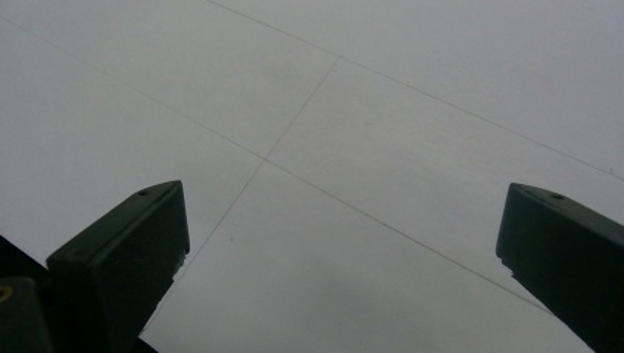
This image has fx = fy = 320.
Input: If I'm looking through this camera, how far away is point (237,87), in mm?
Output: I'd say 212 mm.
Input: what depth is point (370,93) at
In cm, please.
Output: I'd estimate 20.9 cm.
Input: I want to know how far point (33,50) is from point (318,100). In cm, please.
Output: The distance is about 20.8 cm.
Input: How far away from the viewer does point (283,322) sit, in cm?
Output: Roughly 15.4 cm.
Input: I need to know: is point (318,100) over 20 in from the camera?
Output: No
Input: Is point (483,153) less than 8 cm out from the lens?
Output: No
